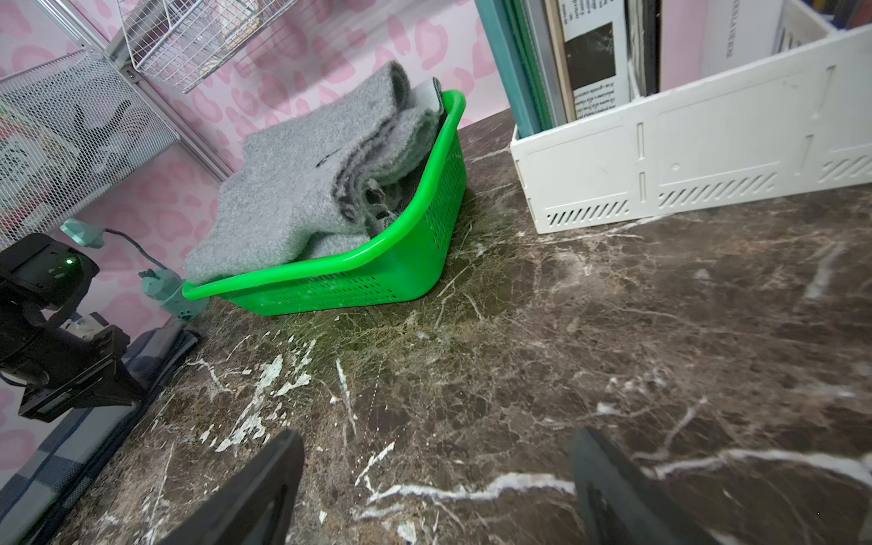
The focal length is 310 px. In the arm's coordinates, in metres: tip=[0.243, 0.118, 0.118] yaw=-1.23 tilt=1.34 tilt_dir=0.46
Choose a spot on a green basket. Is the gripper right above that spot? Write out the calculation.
Green basket: at (392, 269)
Spot straight below the gripper: (532, 528)
Error right in the image: about -0.065 m
Error up in the image: about 0.161 m
Image right, in the arm's axes = (cos(yaw), sin(yaw)) = (cos(-1.23), sin(-1.23)) = (0.334, -0.942)
Image up, in the arm's axes = (-sin(yaw), cos(yaw)) = (0.942, 0.334)
Move = error right * image right + error up * image up = -0.065 * (0.334, -0.942) + 0.161 * (0.942, 0.334) = (0.130, 0.115) m
New position = tip + move = (0.243, 0.118) + (0.130, 0.115) = (0.373, 0.233) m
Distance to move = sqrt(0.130^2 + 0.115^2) = 0.174 m
Lined up (within 0.02 m)? 0.174 >= 0.02, so no
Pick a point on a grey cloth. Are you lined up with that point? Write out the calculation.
Grey cloth: at (298, 150)
Spot straight below the gripper: (532, 528)
Error right in the image: about -0.173 m
Error up in the image: about 0.344 m
Image right, in the arm's axes = (cos(yaw), sin(yaw)) = (cos(-1.23), sin(-1.23)) = (0.334, -0.942)
Image up, in the arm's axes = (-sin(yaw), cos(yaw)) = (0.942, 0.334)
Move = error right * image right + error up * image up = -0.173 * (0.334, -0.942) + 0.344 * (0.942, 0.334) = (0.266, 0.278) m
New position = tip + move = (0.243, 0.118) + (0.266, 0.278) = (0.509, 0.396) m
Distance to move = sqrt(0.266^2 + 0.278^2) = 0.385 m
Lined up (within 0.02 m)? 0.385 >= 0.02, so no
